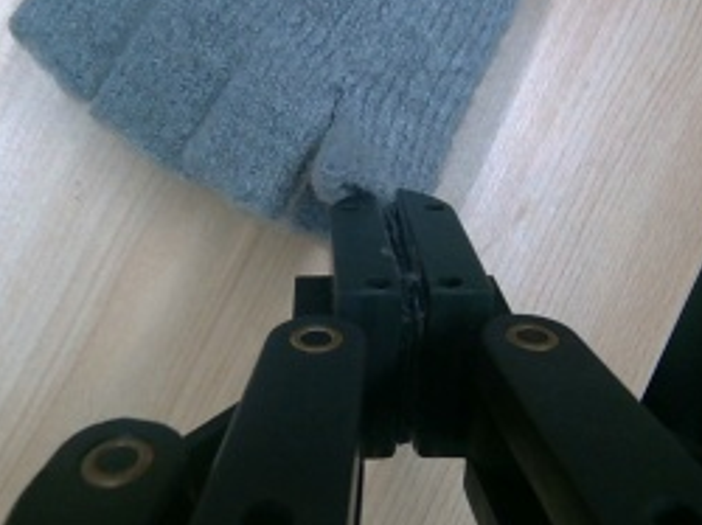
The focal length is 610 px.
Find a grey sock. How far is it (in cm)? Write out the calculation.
Pixel: (285, 65)
Edges: (54, 72), (481, 72)
Size in pixels = 481 − 54 = 427 px
Actual size ≈ 9.1 cm
Distance = focal length × actual size / size in pixels = 610 × 9.1 / 427 = 13.0 cm
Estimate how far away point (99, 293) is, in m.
0.144
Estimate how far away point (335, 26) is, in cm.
12.8
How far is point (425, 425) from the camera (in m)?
0.088
